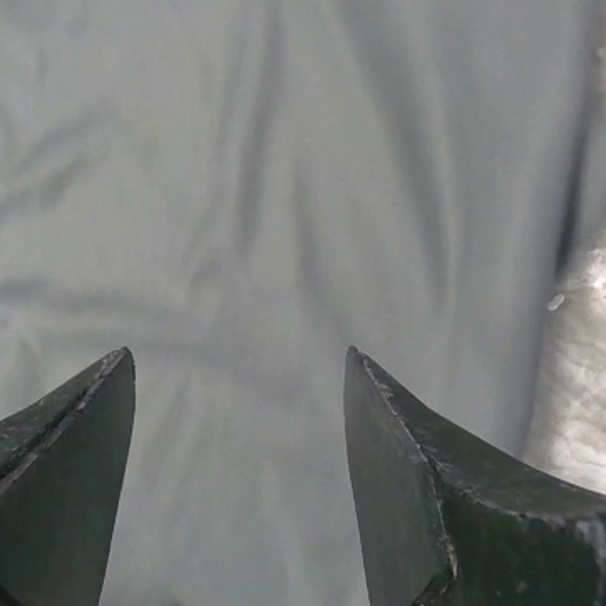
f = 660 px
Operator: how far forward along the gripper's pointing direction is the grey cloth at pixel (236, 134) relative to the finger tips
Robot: Close to 155 millimeters.
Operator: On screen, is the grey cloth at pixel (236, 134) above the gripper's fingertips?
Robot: Yes.
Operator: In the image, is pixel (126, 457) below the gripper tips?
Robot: Yes.
